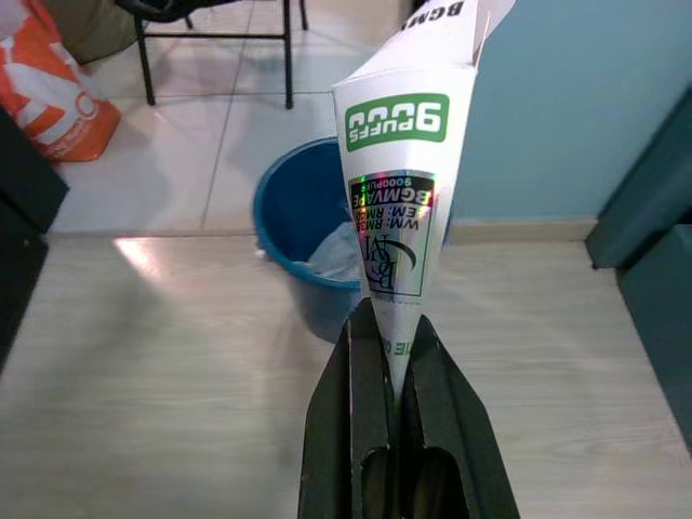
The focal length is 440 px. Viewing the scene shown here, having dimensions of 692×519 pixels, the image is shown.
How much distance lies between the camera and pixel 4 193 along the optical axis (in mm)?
854

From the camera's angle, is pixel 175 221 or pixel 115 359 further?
pixel 175 221

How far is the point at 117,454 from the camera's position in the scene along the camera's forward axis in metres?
0.76

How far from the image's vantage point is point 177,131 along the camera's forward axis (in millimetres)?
1185

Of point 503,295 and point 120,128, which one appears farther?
point 120,128

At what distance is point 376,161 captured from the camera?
0.242ft

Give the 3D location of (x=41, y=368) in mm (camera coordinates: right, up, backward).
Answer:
(-578, -221, -826)

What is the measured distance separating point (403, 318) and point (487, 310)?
0.84 metres

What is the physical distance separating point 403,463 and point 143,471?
2.764 ft

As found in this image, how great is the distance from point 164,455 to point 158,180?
0.64 metres

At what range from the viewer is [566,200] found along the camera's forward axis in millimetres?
876

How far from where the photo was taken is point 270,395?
0.79 metres

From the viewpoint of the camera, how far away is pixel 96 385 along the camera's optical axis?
81.0cm

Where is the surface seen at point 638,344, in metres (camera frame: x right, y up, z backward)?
(0.551, -0.177, -0.830)

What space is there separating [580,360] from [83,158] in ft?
4.00

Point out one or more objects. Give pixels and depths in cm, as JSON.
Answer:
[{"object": "small white carton", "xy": [406, 194], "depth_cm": 7.3}]

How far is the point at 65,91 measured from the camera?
99.1 cm

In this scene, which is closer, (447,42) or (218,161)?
(447,42)
